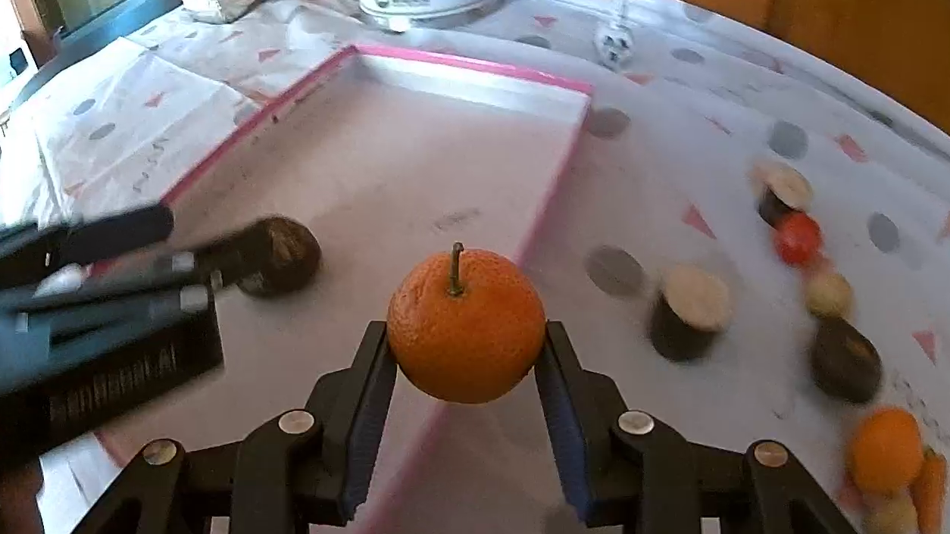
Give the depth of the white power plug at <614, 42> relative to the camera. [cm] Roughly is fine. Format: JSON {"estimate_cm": 35}
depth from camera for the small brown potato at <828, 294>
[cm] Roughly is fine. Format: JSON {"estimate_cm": 18}
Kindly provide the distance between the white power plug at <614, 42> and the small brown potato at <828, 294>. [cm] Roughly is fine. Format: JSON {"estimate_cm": 26}
